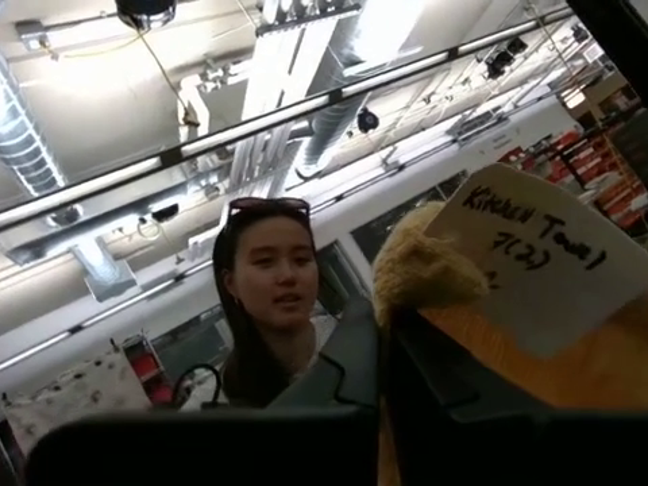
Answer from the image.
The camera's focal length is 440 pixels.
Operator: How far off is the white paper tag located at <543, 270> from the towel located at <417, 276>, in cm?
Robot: The distance is about 3.4 cm.
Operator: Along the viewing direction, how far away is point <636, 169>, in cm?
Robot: Looks like 235.2 cm.
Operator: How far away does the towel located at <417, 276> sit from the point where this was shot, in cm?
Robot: Approximately 9.5 cm.
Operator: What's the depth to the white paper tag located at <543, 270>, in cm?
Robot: Estimated at 10.4 cm.
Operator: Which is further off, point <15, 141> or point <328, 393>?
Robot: Point <15, 141>, it's more distant.
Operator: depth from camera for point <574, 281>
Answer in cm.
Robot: 10.5 cm.
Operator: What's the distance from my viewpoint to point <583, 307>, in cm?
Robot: 10.8 cm, roughly.
